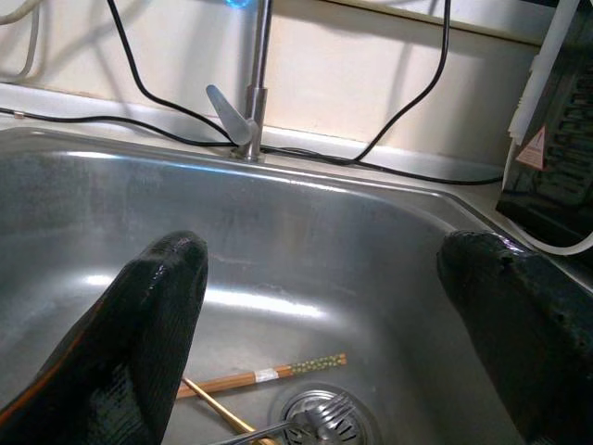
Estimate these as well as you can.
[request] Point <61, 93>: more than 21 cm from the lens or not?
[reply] yes
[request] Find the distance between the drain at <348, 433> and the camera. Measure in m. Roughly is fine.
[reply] Depth: 0.32 m.
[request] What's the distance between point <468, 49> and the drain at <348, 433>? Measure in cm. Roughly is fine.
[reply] About 46 cm apart.
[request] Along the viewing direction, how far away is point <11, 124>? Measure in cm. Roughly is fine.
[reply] Depth: 41 cm.
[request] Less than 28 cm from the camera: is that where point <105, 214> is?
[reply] no
